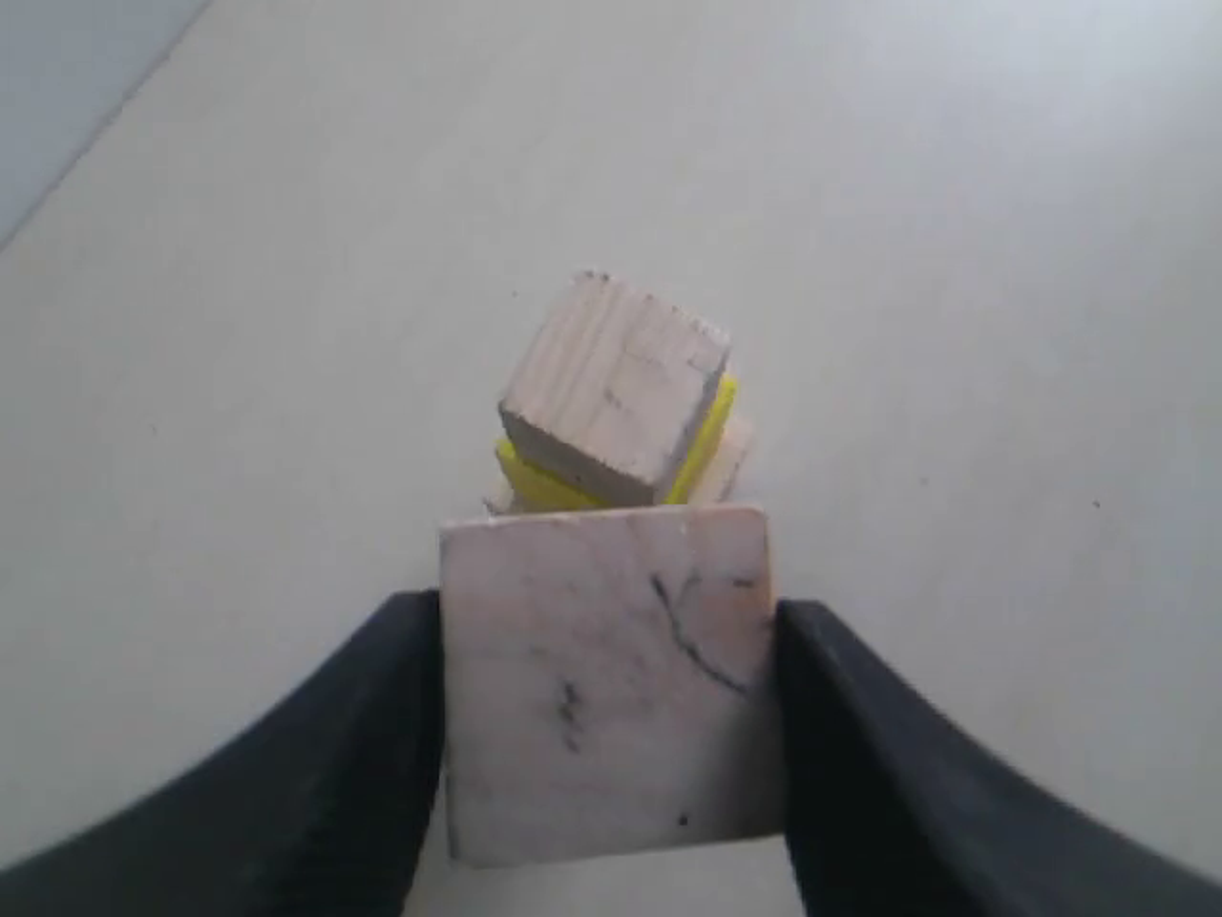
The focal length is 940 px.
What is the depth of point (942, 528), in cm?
43.4
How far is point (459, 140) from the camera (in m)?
0.500
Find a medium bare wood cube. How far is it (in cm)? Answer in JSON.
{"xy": [613, 386], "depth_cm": 25.8}
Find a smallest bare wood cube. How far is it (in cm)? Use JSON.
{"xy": [613, 721], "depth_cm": 10.7}
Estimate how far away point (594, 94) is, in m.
0.508
